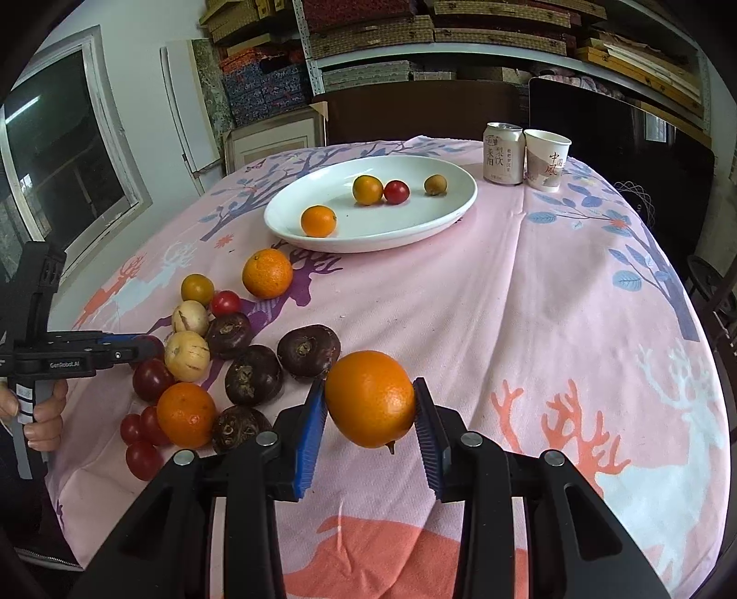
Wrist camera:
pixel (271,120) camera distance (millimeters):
1100
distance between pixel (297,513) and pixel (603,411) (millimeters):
196
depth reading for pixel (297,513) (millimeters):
123
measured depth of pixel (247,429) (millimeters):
146
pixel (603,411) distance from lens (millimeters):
130
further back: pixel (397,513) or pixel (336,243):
pixel (336,243)
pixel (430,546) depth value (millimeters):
104
